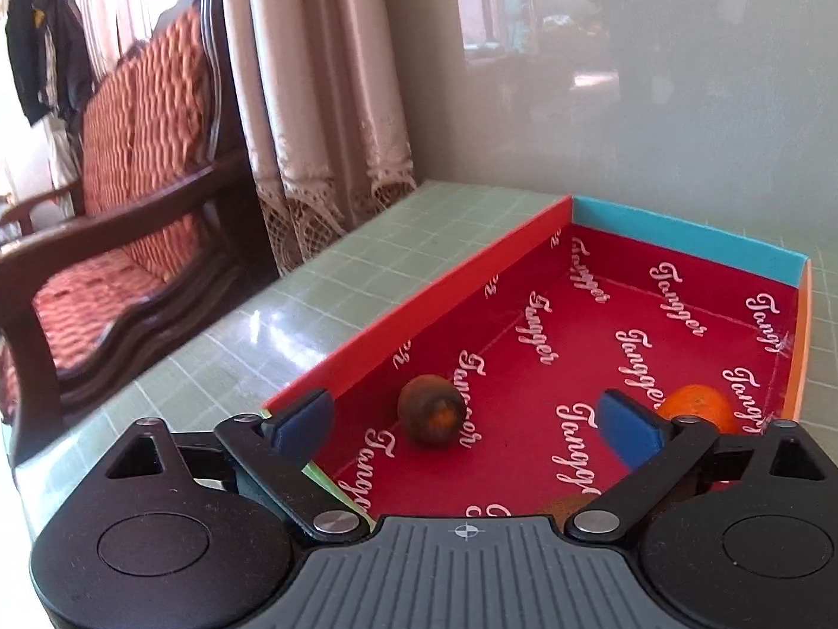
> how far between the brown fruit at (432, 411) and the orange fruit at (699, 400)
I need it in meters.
0.12
